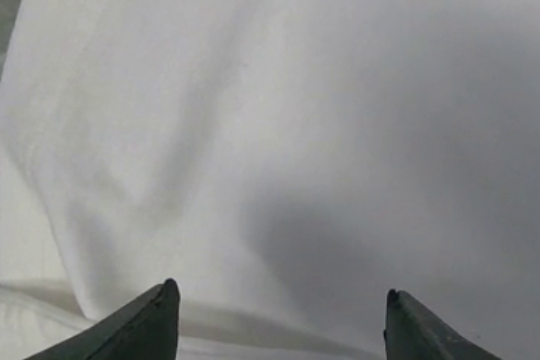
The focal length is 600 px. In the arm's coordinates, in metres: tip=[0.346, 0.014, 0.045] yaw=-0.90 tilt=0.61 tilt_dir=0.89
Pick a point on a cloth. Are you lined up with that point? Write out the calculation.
Cloth: at (301, 90)
Spot straight below the gripper: (303, 255)
Error right in the image: about -0.001 m
Error up in the image: about 0.050 m
Image right, in the arm's axes = (cos(yaw), sin(yaw)) = (cos(-0.90), sin(-0.90)) = (0.622, -0.783)
Image up, in the arm's axes = (-sin(yaw), cos(yaw)) = (0.783, 0.622)
Move = error right * image right + error up * image up = -0.001 * (0.622, -0.783) + 0.050 * (0.783, 0.622) = (0.039, 0.032) m
New position = tip + move = (0.346, 0.014) + (0.039, 0.032) = (0.385, 0.046) m
Length of the move = sqrt(0.039^2 + 0.032^2) = 0.050 m
Lined up (within 0.02 m)? 0.050 >= 0.02, so no
